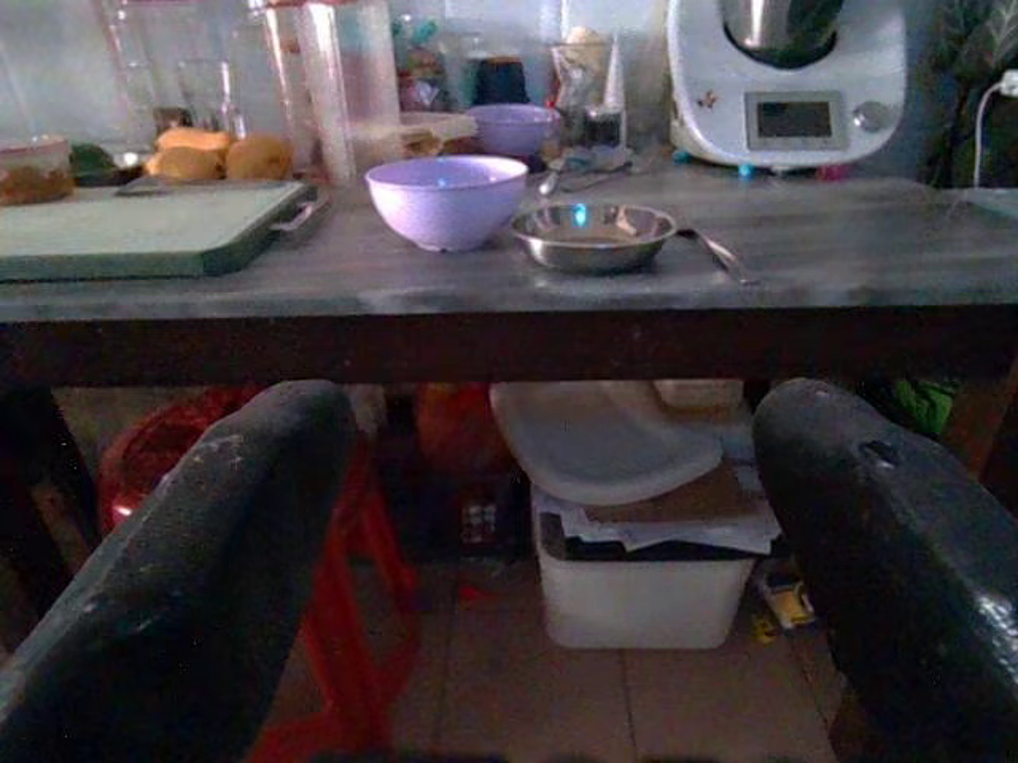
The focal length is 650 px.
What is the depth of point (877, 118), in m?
0.771
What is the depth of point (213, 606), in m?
0.059
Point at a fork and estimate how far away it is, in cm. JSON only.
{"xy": [718, 251], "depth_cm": 52.2}
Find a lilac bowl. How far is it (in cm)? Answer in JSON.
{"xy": [447, 197], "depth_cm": 49.8}
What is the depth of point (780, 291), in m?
0.459
